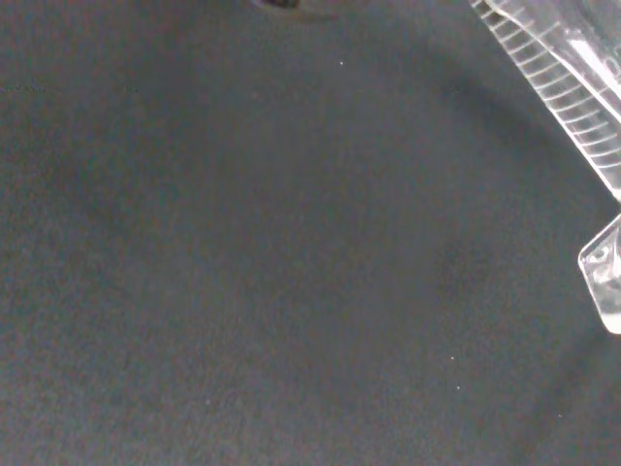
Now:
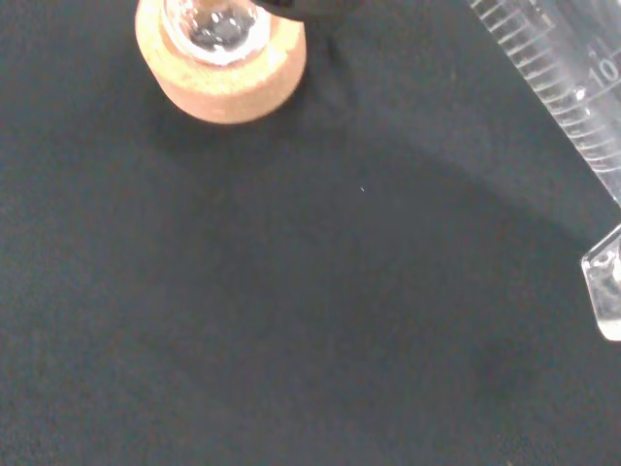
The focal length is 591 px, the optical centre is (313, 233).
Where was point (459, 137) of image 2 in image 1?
[453, 14]
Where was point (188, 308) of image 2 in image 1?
[132, 172]
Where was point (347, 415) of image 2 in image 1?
[300, 302]
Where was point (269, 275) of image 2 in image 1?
[228, 146]
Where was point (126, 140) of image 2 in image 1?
out of view
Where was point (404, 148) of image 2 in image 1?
[392, 18]
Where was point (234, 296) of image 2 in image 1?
[186, 165]
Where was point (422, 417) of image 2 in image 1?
[376, 310]
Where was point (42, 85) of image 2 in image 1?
out of view
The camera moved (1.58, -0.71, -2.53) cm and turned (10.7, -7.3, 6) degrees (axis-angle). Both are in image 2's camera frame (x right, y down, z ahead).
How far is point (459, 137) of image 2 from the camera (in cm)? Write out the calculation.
Same point in image 1: (453, 14)
Lens distortion: small
Corrected for the turn = (453, 14) rotated by (-10.7, 7.3, -6) degrees = (508, 110)
Shift in x = 508 - 459 = 49 px
Pixels from centre = 508 - 313 = 195 px
Depth = (focal length · move right - pixels from centre · move ahead) / shift = (591 · 1.58 - 195 · (-2.53)) / 49 = (933.78 - (-493.35)) / 49 = 1427.13 / 49 = 29.1 cm
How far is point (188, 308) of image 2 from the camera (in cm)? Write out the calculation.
Same point in image 1: (132, 172)
Lens distortion: small
Corrected for the turn = (132, 172) rotated by (-10.7, 7.3, -6) degrees = (212, 298)
Shift in x = 212 - 188 = 24 px
Pixels from centre = 212 - 313 = -101 px
Depth = (focal length · move right - pixels from centre · move ahead) / shift = (591 · 1.58 - (-101) · (-2.53)) / 24 = (933.78 - 255.53) / 24 = 678.25 / 24 = 28.3 cm
